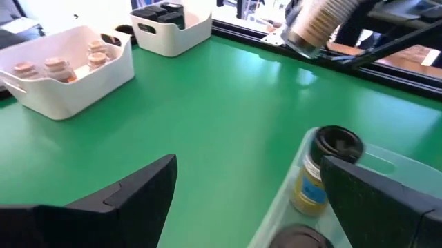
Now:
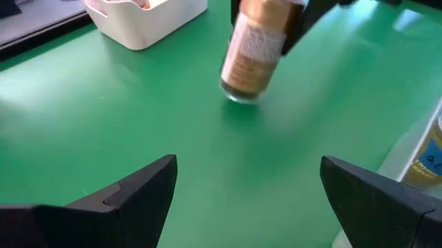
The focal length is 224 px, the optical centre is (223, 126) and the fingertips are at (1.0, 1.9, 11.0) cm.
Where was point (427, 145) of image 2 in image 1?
[302, 179]
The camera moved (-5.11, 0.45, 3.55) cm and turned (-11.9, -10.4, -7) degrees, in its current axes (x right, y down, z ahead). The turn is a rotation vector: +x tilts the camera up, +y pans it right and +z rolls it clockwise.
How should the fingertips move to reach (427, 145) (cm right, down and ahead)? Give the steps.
Match in image 1: (302, 179)
Lens distortion: small
Without the rotation = (302, 179) rotated by (11.9, 10.4, 7) degrees = (343, 146)
Parallax in x = 343 - 427 = -84 px
Pixels from centre = 343 - 223 = 120 px
Depth = (focal length * move right - pixels from centre * move ahead) / parallax = (224 * (-5.11) - 120 * 3.55) / (-84) = (-1144.64 - 426) / (-84) = -1570.64 / (-84) = 18.7 cm
Right of the camera ~ 17.3 cm
Down from the camera ~ 1.6 cm
From the fingertips = (right, down, depth) - fingertips = (17.3, 1.6, 18.7) - (1.0, 1.9, 11.0) = (16.3, -0.3, 7.7) cm
Between the fingers? no
